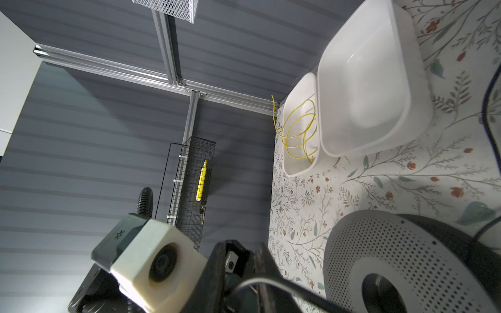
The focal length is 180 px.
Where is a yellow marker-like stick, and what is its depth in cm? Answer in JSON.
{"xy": [204, 167], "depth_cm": 58.0}
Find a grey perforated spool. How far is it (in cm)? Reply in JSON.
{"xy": [376, 242], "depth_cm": 22.3}
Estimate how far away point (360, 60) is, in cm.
36.8
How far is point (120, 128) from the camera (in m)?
0.675
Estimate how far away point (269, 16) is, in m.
0.438
